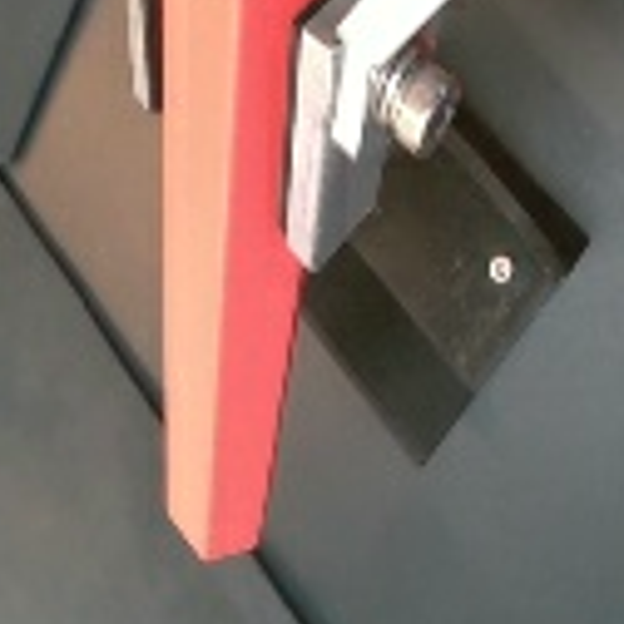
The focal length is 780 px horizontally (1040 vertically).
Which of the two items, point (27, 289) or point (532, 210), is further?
point (27, 289)

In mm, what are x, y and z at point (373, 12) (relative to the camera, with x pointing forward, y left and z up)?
(106, -8, 31)

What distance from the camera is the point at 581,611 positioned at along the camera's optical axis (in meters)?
0.396

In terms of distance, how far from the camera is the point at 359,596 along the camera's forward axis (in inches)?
17.54

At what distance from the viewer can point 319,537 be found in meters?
0.450

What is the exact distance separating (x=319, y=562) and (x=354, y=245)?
143 millimetres

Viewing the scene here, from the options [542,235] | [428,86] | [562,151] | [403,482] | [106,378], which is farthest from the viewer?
[106,378]

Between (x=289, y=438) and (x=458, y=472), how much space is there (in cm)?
9.6

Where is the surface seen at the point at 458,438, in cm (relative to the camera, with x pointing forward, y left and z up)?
(40.8, -7.3, -4.8)

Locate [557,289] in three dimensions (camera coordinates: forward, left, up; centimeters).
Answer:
(37.8, -11.3, 0.8)

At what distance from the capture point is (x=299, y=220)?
0.134 m

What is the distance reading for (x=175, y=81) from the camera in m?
0.131

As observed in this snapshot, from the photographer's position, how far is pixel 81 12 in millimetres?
467

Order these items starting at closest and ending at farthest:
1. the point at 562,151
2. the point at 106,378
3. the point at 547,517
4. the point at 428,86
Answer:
the point at 428,86
the point at 562,151
the point at 547,517
the point at 106,378

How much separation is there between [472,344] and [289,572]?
0.156 metres

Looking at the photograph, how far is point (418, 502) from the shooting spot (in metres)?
0.422

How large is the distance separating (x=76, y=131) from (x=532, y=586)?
331mm

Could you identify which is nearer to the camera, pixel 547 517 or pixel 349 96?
pixel 349 96

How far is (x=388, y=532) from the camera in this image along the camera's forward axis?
17.01 inches

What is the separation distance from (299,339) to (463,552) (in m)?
0.120

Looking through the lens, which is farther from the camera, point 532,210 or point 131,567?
point 131,567

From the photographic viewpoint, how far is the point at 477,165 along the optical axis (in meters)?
0.329

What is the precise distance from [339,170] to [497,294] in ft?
0.889
